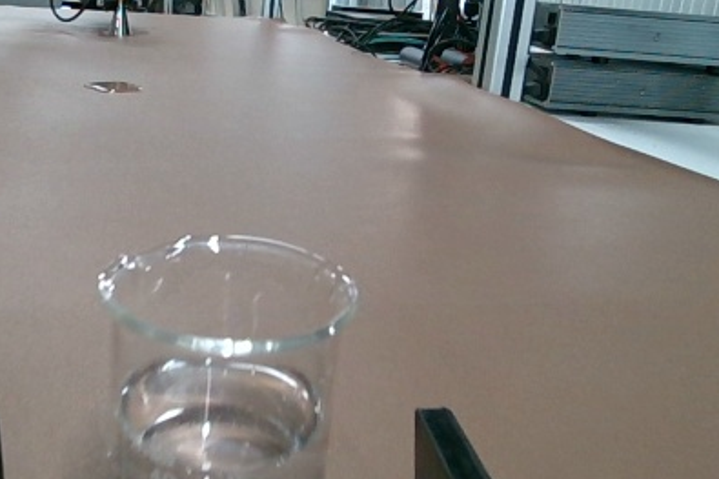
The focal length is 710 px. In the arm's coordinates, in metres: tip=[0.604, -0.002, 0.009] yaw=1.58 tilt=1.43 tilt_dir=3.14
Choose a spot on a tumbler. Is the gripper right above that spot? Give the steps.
Tumbler: pixel (226, 361)
Going straight down, the gripper lands at: (209, 437)
Offset right in the image: about 0.003 m
Offset up in the image: about 0.037 m
Image right, in the arm's axes = (cos(yaw), sin(yaw)) = (cos(1.58), sin(1.58)) = (-0.009, 1.000)
Image up, in the arm's axes = (-sin(yaw), cos(yaw)) = (-1.000, -0.009)
Move = offset right * image right + offset up * image up = 0.003 * (-0.009, 1.000) + 0.037 * (-1.000, -0.009) = (-0.037, 0.003) m
New position = tip + move = (0.604, -0.002) + (-0.037, 0.003) = (0.567, 0.001) m
Distance to move = sqrt((-0.037)^2 + 0.003^2) = 0.037 m
Lined up (within 0.02 m)? 0.037 >= 0.02, so no
